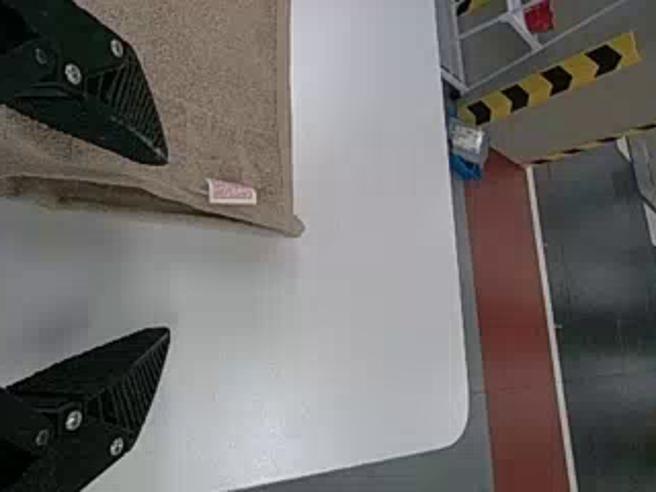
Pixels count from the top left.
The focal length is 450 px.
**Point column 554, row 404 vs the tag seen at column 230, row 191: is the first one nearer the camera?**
No.

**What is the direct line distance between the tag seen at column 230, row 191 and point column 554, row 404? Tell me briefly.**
I'd say 112.9 inches.

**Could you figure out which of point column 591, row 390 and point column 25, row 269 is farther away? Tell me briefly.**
Point column 591, row 390 is further.

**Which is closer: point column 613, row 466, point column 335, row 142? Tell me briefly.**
That would be point column 335, row 142.

